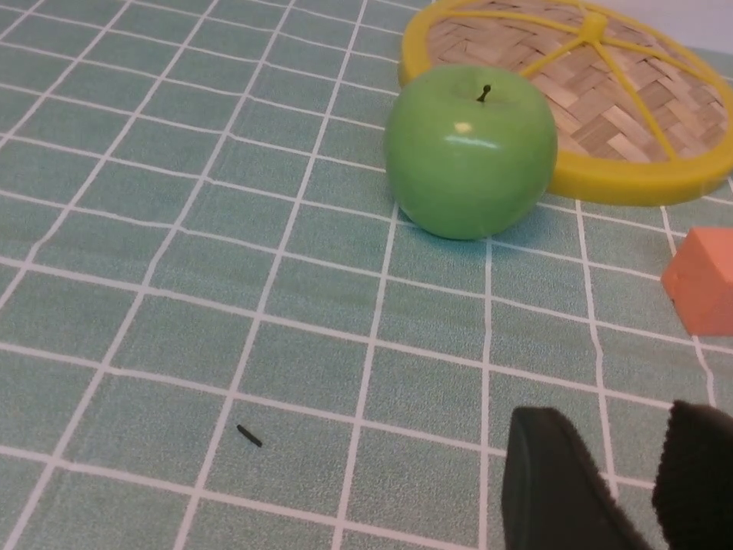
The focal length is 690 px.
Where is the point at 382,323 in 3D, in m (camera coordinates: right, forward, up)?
(0.007, 0.289, -0.020)

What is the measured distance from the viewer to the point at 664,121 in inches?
15.75

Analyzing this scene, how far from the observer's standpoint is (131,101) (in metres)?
0.37

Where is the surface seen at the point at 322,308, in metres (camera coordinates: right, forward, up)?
(-0.018, 0.288, -0.014)

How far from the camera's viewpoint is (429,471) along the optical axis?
0.24 metres

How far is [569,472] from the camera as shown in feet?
0.30

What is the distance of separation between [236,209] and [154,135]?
2.66 inches

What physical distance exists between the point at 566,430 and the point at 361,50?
381mm

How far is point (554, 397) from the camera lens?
0.28m

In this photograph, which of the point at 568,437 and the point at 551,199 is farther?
the point at 551,199

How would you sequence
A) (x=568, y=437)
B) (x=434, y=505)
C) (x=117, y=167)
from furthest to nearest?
1. (x=117, y=167)
2. (x=434, y=505)
3. (x=568, y=437)

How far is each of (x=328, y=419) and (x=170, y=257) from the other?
10.1cm

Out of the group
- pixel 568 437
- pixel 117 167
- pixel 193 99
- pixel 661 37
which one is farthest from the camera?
pixel 661 37

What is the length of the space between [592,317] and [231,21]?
0.29 metres

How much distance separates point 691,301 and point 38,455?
27.2cm

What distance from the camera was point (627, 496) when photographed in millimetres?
253

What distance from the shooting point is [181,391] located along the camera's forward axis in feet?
0.81

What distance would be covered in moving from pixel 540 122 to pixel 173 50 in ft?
0.74

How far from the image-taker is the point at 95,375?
0.25 metres

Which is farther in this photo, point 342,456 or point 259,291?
point 259,291

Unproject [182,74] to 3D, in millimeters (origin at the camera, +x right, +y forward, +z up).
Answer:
(-104, 391, 113)

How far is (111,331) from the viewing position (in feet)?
0.85

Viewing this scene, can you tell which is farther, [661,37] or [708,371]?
[661,37]
